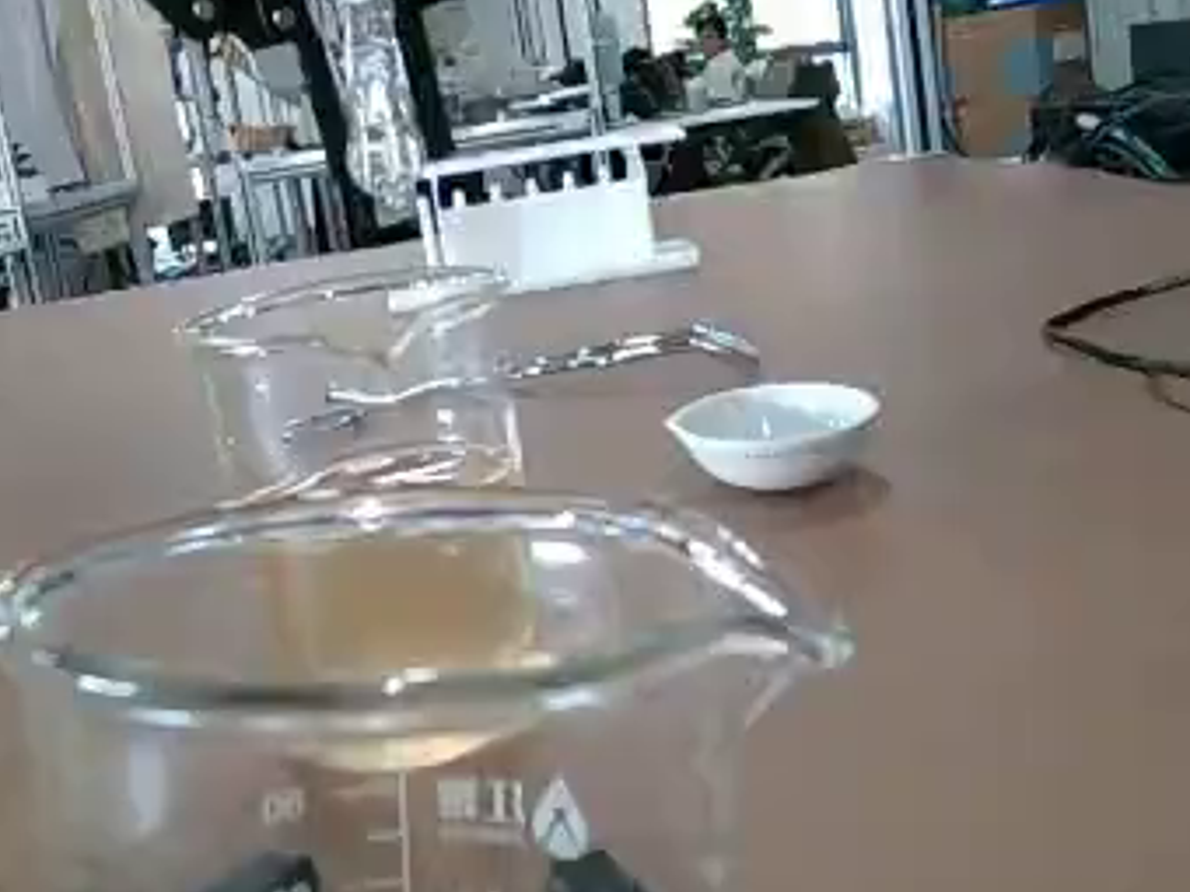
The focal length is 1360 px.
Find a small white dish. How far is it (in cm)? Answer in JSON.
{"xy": [750, 435], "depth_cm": 45.4}
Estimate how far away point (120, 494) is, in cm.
57.9
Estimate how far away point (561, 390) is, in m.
0.635
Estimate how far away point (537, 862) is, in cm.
12.3
